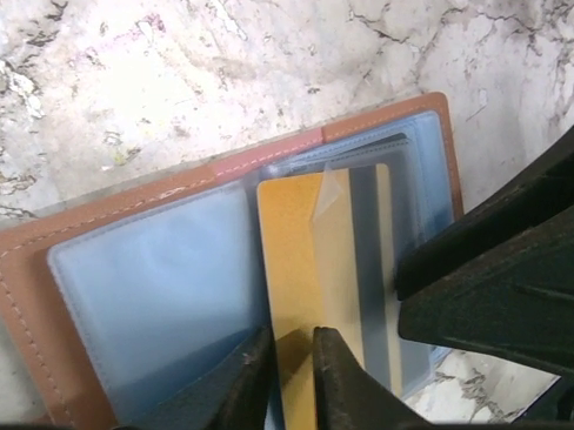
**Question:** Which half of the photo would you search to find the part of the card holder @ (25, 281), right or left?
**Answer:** Left.

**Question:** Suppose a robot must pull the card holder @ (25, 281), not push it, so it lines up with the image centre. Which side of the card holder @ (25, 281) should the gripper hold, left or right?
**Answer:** Right.

